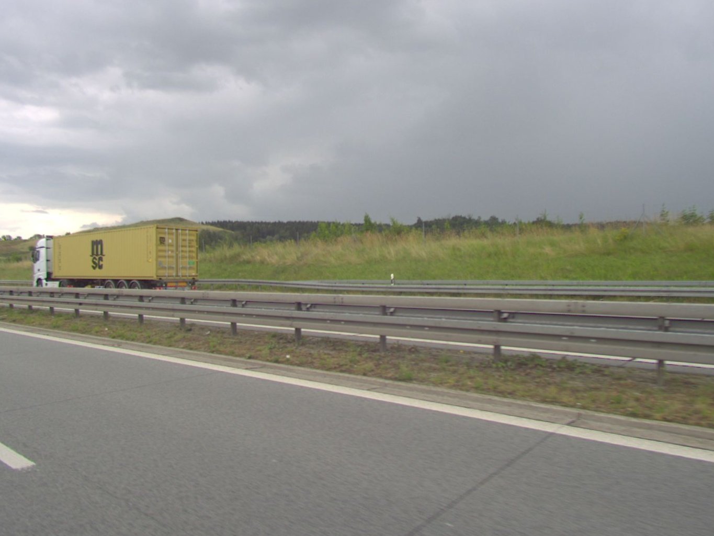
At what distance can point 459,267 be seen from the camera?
1080 inches

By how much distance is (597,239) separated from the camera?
985 inches

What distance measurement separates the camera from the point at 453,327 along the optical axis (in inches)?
300

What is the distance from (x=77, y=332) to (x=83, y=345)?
9.83ft

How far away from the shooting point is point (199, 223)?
24.0 metres

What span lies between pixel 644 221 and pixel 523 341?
20.8 metres

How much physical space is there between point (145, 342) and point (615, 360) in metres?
9.24

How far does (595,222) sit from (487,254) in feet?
17.1

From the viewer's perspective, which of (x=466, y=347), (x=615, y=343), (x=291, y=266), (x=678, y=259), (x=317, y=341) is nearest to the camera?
(x=615, y=343)

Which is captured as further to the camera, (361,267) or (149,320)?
(361,267)

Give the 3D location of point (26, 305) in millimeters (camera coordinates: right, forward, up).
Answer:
(-11752, 17886, -1304)

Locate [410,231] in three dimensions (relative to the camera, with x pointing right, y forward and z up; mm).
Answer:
(3842, 37899, 2583)

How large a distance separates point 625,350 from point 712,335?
2.78 ft

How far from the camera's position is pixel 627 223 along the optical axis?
81.6 ft

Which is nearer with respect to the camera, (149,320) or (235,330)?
(235,330)

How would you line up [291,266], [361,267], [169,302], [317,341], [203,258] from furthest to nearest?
1. [291,266]
2. [361,267]
3. [203,258]
4. [169,302]
5. [317,341]

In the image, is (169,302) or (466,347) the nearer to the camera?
(466,347)

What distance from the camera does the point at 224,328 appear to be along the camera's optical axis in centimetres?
1214

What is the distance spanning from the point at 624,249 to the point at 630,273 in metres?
2.02

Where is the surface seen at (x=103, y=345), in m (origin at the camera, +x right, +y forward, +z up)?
(-5.78, 11.58, -1.70)

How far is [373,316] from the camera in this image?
850 centimetres

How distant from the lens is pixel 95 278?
28407mm

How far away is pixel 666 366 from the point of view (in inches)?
246
